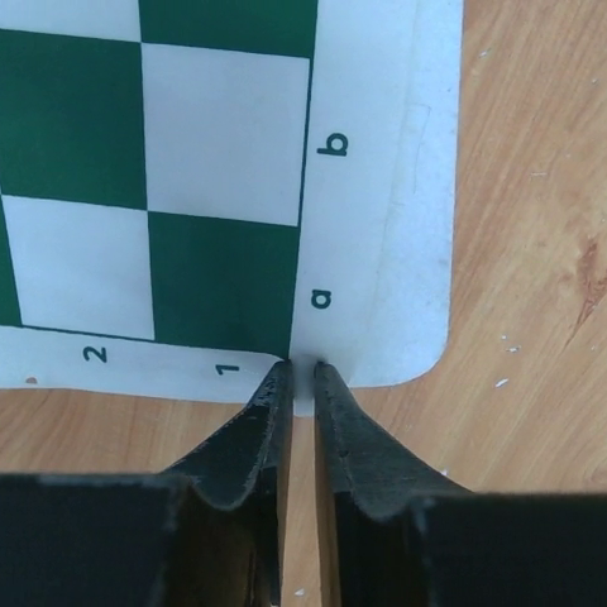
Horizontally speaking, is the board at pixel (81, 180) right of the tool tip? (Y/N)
N

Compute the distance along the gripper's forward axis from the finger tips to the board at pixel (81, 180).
26 millimetres or so.

